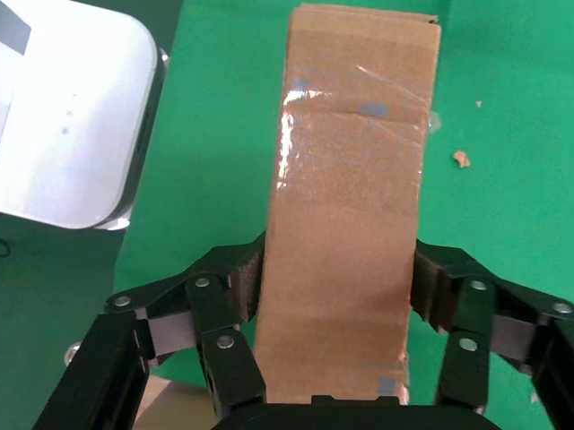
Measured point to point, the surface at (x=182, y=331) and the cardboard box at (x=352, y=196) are 6.8 cm apart.
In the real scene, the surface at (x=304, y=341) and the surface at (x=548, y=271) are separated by 29.2 cm, point to point.
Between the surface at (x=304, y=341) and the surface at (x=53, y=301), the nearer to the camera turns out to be the surface at (x=304, y=341).
